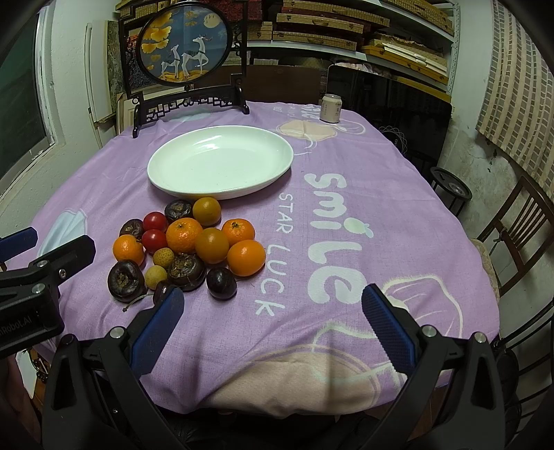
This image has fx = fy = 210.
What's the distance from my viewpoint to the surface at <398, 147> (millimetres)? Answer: approximately 1218mm
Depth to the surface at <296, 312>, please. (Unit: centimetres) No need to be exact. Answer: approximately 19cm
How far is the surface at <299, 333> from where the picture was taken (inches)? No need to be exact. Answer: approximately 7in
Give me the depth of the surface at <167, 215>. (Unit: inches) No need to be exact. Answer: approximately 10in
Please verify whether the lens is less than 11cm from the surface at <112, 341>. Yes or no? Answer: yes
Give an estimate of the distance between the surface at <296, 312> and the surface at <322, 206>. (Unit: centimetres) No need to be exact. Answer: approximately 16cm
